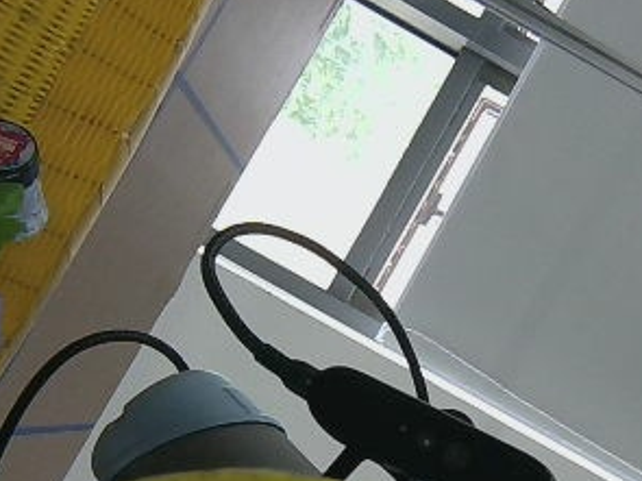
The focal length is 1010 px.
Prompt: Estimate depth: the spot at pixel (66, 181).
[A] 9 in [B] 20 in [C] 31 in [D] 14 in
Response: C

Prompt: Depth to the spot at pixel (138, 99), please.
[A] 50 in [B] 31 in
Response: B

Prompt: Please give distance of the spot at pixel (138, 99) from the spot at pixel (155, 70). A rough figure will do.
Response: 1 in

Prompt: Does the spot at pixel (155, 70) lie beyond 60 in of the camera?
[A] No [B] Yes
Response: A

